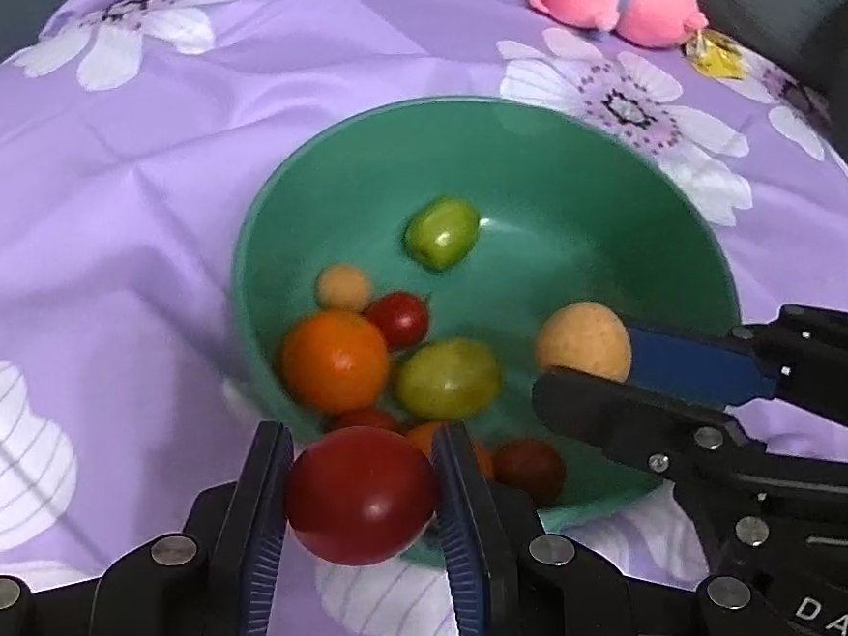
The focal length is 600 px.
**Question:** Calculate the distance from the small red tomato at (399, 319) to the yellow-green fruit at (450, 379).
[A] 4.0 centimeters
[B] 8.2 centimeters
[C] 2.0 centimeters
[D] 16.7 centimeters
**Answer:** A

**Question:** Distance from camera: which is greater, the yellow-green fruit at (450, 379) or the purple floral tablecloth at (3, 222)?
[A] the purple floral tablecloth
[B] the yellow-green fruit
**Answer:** A

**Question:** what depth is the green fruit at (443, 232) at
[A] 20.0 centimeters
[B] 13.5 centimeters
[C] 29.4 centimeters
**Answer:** C

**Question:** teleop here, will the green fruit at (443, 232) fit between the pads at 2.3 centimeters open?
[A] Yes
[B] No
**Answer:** B

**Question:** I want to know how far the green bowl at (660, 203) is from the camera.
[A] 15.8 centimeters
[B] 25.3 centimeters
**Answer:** B

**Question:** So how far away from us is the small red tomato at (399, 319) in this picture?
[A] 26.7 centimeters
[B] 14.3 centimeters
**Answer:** A

